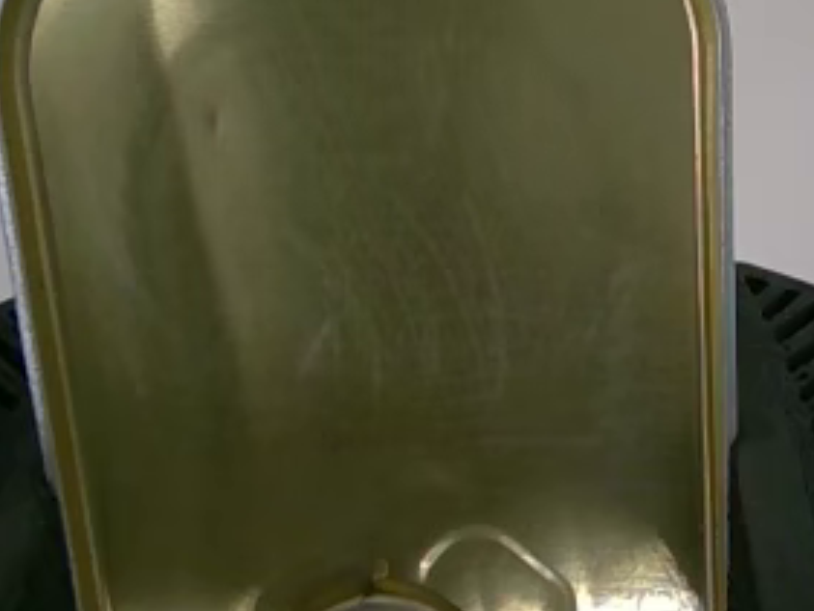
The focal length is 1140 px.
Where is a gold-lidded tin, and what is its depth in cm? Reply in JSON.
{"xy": [354, 105], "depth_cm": 8.4}
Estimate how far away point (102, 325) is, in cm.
8.4
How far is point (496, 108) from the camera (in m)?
0.09
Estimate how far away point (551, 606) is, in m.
0.09
